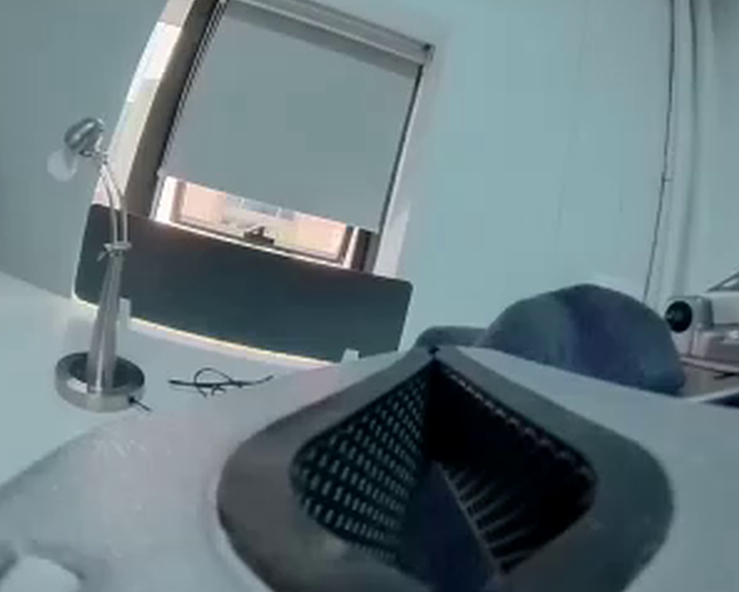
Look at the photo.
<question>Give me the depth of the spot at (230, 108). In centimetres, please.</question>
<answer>approximately 101.9 centimetres</answer>
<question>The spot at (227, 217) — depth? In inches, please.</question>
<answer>approximately 55.7 inches</answer>
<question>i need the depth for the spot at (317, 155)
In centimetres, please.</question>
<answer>approximately 109.3 centimetres</answer>
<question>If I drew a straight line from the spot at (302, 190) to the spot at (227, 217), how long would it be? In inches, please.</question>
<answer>approximately 18.0 inches</answer>
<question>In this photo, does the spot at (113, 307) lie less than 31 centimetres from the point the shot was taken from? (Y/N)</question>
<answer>N</answer>
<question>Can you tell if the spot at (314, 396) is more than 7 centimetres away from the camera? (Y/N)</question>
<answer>Y</answer>
